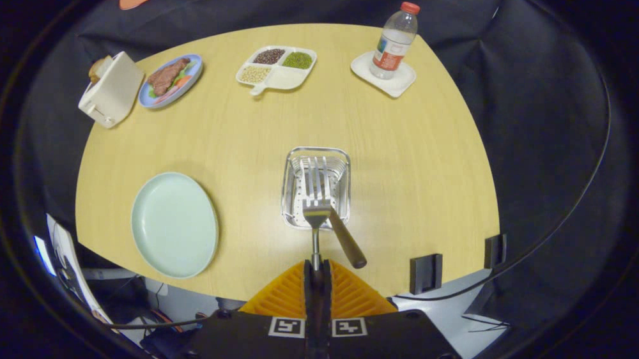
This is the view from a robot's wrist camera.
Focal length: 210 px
The range from the camera to pixel <435, 36> is 52.3 cm.
The straight-line distance between pixel <370, 110> and pixel <263, 74> is 23.5 cm.
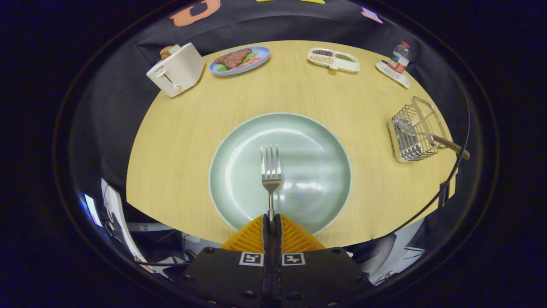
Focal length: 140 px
The range from the camera to pixel <298, 254> is 6.4 cm.
The straight-line distance between pixel <324, 203> and pixel <374, 117> is 22.0 cm.
